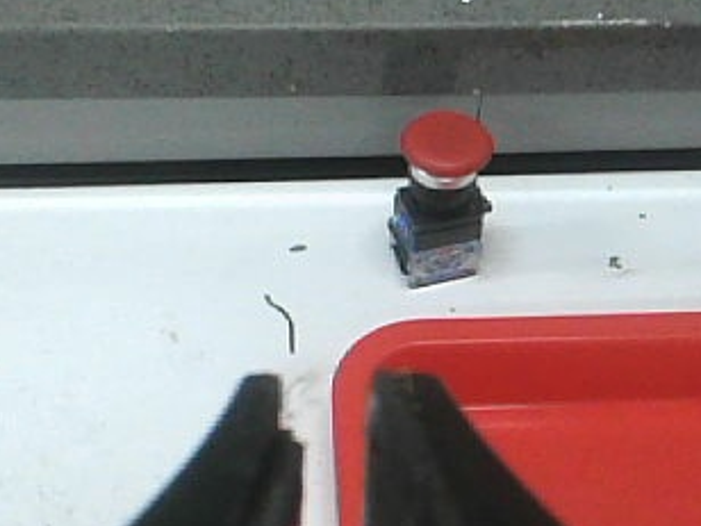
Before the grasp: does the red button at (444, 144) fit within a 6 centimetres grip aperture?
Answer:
yes
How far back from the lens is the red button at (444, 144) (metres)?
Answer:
The red button at (444, 144) sits about 0.456 metres away.
